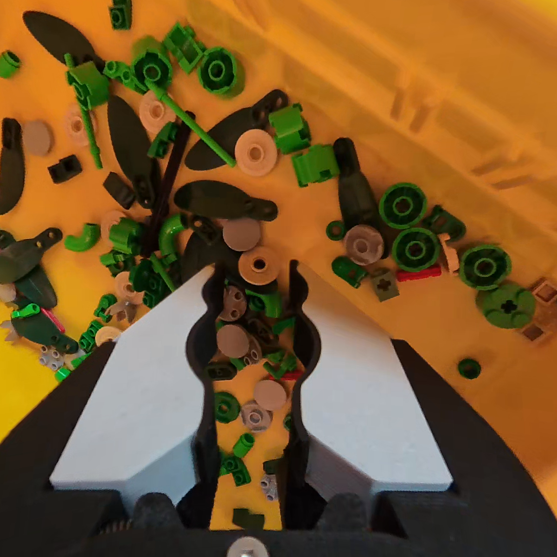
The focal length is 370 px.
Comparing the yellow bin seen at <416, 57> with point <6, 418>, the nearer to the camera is the yellow bin seen at <416, 57>.
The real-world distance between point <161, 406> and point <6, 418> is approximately 146 mm.
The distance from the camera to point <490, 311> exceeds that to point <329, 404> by 58 mm.
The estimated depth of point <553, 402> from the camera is 118 mm.
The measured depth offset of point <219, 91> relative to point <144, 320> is 44 mm.
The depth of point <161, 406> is 74 mm.
